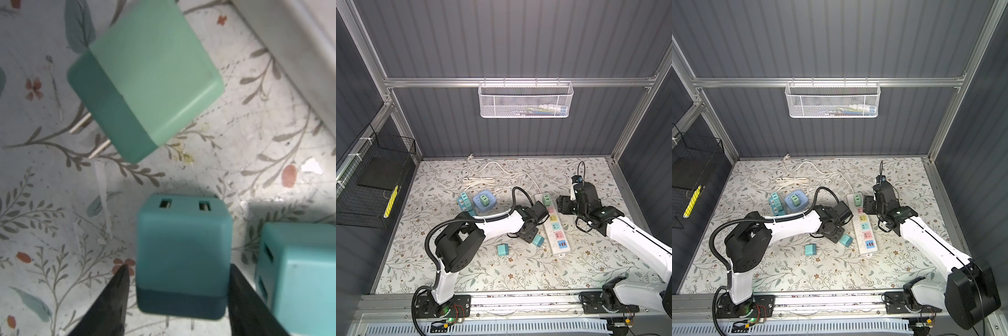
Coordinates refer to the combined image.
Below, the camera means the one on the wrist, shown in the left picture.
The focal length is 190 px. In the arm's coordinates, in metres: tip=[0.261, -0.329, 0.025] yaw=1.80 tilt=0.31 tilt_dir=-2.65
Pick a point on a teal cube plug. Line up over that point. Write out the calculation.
Teal cube plug: at (182, 255)
Spot straight below the gripper: (175, 277)
Gap right in the image ≈ 0.005 m
Gap up in the image ≈ 0.021 m
Image right, in the arm's axes = (cos(yaw), sin(yaw)) = (cos(1.80), sin(1.80)) = (-0.227, 0.974)
Image up, in the arm's axes = (-sin(yaw), cos(yaw)) = (-0.974, -0.227)
Move = gap right * image right + gap up * image up = 0.005 * (-0.227, 0.974) + 0.021 * (-0.974, -0.227) = (-0.022, 0.000) m
Target = tip + move = (0.261, -0.329) + (-0.022, 0.000) = (0.239, -0.329) m
Length of the move = sqrt((-0.022)^2 + 0.000^2) = 0.022 m
Lined up to begin with (within 0.02 m)? 0.022 >= 0.02, so no
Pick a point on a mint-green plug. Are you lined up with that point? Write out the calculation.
Mint-green plug: at (146, 87)
Spot straight below the gripper: (175, 277)
Gap right in the image ≈ -0.009 m
Gap up in the image ≈ 0.081 m
Image right, in the arm's axes = (cos(yaw), sin(yaw)) = (cos(1.80), sin(1.80)) = (-0.227, 0.974)
Image up, in the arm's axes = (-sin(yaw), cos(yaw)) = (-0.974, -0.227)
Move = gap right * image right + gap up * image up = -0.009 * (-0.227, 0.974) + 0.081 * (-0.974, -0.227) = (-0.077, -0.027) m
Target = tip + move = (0.261, -0.329) + (-0.077, -0.027) = (0.184, -0.356) m
Length of the move = sqrt((-0.077)^2 + (-0.027)^2) = 0.082 m
Lined up (within 0.02 m)? 0.082 >= 0.02, so no
